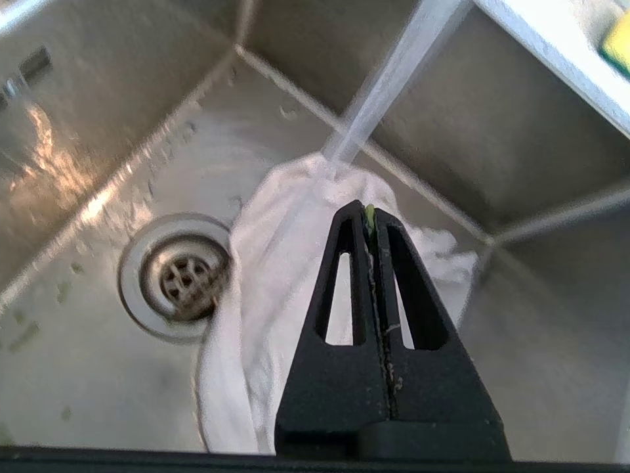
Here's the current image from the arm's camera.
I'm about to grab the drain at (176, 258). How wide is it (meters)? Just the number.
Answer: 0.102
